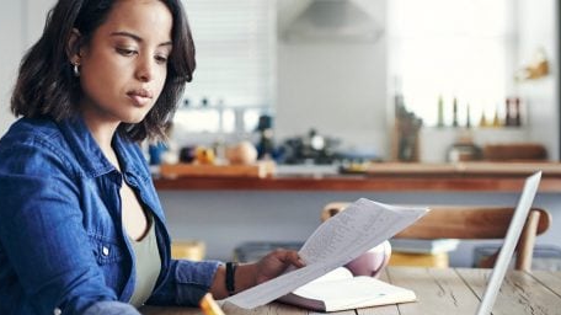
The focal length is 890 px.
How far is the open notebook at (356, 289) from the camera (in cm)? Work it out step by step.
Endpoints: (279, 301), (403, 287)
Real size ≈ 20.2 cm
Apparent size = √((403 − 279)² + (301 − 287)²) = 125 px
Distance from the camera = focal length × real size / apparent size = 890 × 20.2 / 125 = 143.8 cm
